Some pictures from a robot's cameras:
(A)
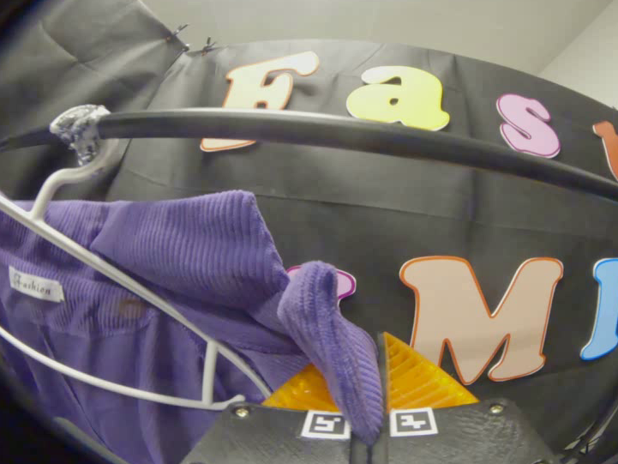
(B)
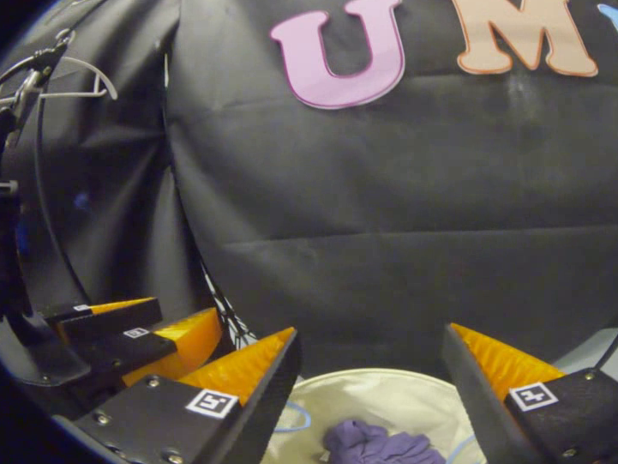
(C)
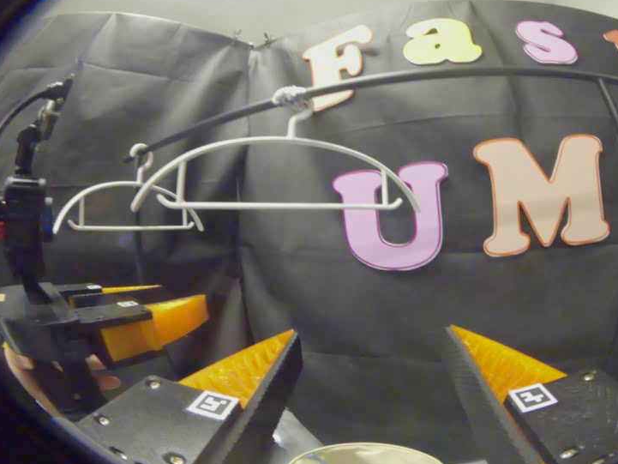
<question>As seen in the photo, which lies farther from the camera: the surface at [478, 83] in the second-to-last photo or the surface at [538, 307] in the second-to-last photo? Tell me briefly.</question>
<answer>Farther: the surface at [538, 307] in the second-to-last photo</answer>
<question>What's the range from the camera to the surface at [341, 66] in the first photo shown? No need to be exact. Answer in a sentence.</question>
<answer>That's 0.61 meters.</answer>
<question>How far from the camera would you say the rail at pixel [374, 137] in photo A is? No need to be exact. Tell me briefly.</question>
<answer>0.11 meters.</answer>
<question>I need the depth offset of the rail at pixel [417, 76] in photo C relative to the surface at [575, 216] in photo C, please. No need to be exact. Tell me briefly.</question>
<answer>Looks like -0.12 meters.</answer>
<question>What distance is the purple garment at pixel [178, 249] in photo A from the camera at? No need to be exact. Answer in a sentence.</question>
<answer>I'd estimate 0.13 meters.</answer>
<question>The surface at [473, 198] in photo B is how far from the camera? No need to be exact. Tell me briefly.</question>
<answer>About 0.43 meters from the camera.</answer>
